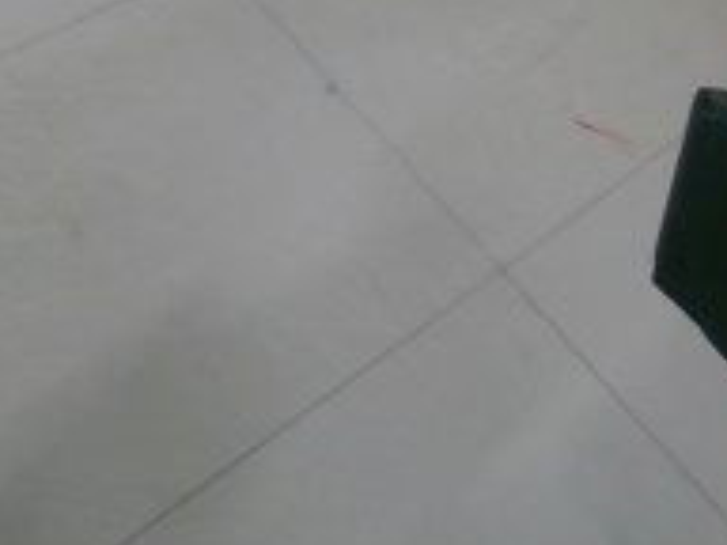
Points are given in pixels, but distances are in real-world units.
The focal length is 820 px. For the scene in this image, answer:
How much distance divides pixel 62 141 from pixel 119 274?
30 millimetres

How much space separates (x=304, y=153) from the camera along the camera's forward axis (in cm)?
16.0

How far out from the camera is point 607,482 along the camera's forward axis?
0.144 m

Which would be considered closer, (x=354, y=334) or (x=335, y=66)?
(x=354, y=334)

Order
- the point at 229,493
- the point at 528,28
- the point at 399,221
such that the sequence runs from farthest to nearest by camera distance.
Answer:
the point at 528,28, the point at 399,221, the point at 229,493

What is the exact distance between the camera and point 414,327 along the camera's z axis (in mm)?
149

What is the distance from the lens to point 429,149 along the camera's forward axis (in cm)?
16.7

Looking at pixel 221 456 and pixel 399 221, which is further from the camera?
pixel 399 221

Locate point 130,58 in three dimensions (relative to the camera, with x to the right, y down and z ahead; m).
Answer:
(-0.048, -0.044, 0.161)

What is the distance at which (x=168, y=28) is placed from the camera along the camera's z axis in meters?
0.167

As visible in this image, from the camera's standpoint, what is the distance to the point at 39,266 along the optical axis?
0.139 metres

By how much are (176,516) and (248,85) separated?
0.278 ft

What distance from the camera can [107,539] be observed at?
0.404 ft

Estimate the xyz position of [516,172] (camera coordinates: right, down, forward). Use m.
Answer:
(0.030, -0.020, 0.169)

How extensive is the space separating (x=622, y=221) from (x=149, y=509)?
0.104 metres

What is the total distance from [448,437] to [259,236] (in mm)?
48

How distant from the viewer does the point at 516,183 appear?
0.167 meters

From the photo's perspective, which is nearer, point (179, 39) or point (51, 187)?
point (51, 187)

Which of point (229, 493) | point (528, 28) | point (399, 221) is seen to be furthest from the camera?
point (528, 28)

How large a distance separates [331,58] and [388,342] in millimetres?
63

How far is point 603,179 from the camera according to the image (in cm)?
17.2

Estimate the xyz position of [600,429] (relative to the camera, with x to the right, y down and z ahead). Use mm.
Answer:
(39, 26, 148)
